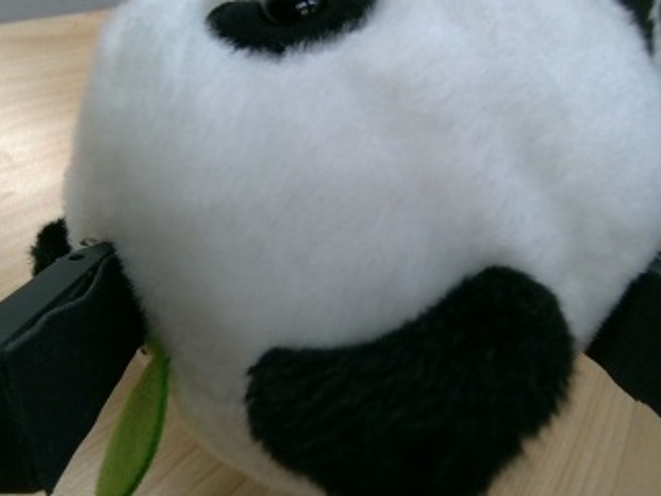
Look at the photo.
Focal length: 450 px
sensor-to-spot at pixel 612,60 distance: 7 cm.
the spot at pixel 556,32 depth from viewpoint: 7 cm.
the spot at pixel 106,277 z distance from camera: 8 cm.
